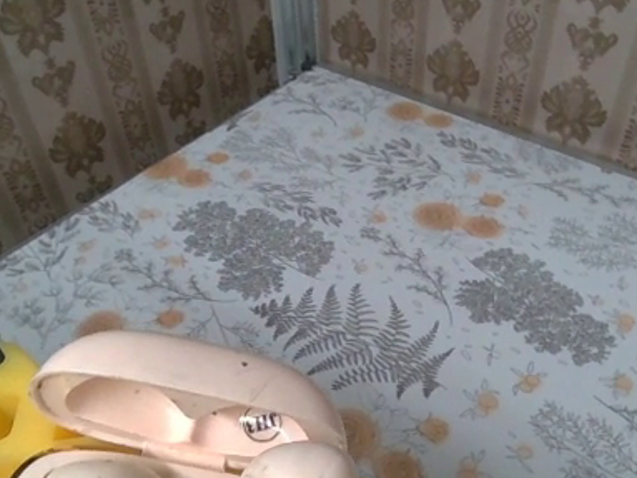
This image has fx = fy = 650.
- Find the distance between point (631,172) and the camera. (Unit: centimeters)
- 64.9 cm
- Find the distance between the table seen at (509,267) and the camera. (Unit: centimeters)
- 53.7 cm
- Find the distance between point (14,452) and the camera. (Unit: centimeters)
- 11.1 cm
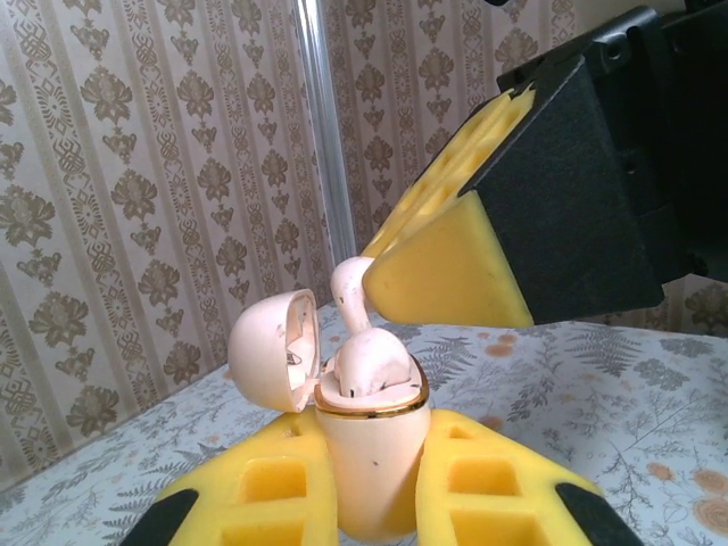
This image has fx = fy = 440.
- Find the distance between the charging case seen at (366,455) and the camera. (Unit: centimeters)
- 7.4 cm
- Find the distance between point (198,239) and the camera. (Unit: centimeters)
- 72.8 cm
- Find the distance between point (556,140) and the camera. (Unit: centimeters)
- 9.1 cm
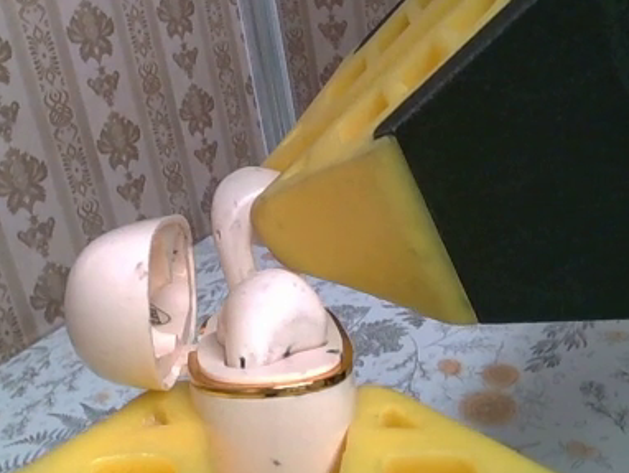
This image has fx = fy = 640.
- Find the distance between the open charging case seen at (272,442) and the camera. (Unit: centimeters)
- 7.6 cm
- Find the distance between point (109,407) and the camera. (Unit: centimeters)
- 54.5 cm
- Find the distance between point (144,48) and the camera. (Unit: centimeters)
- 78.8 cm
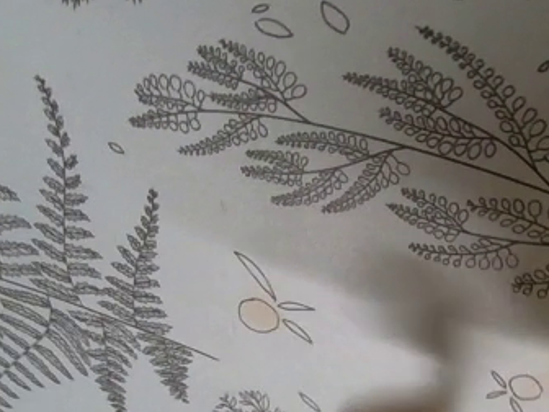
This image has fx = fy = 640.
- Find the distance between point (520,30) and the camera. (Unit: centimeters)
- 8.8 cm
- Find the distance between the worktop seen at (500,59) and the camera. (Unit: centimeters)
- 9.1 cm
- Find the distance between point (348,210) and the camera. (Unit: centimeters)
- 10.9 cm
